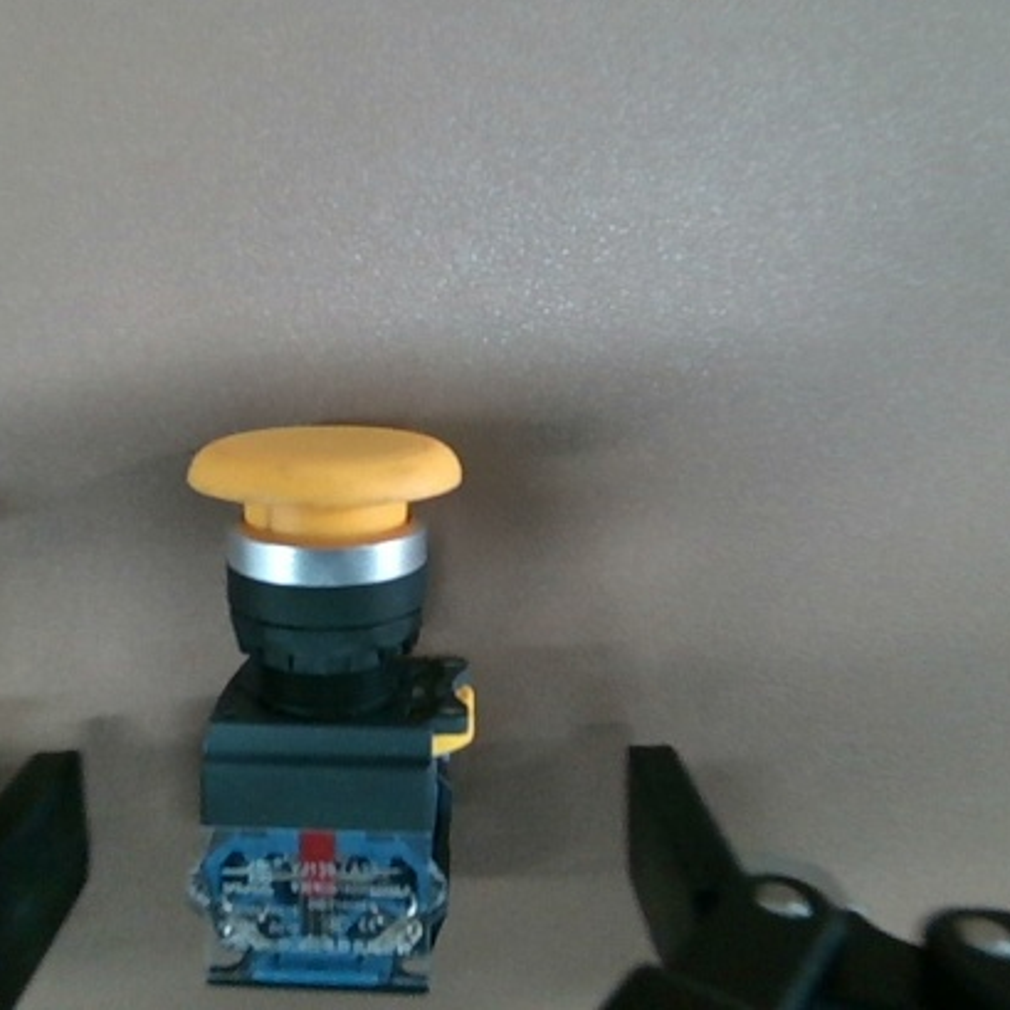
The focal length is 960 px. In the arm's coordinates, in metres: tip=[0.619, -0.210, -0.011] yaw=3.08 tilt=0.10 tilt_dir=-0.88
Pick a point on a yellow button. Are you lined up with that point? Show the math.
Yellow button: pixel (327, 677)
Spot straight below the gripper: (354, 768)
Offset right in the picture ≈ 0.000 m
Offset up in the picture ≈ 0.024 m
Picture right, in the arm's axes = (cos(yaw), sin(yaw)) = (cos(3.08), sin(3.08)) = (-0.998, 0.062)
Picture up, in the arm's axes = (-sin(yaw), cos(yaw)) = (-0.062, -0.998)
Move = offset right × picture right + offset up × picture up = 0.000 × (-0.998, 0.062) + 0.024 × (-0.062, -0.998) = (-0.001, -0.024) m
Target = tip + move = (0.619, -0.210) + (-0.001, -0.024) = (0.618, -0.234) m
Distance to move = √((-0.001)² + (-0.024)²) = 0.024 m
Lined up (within 0.02 m)? 0.024 ≥ 0.02, so no
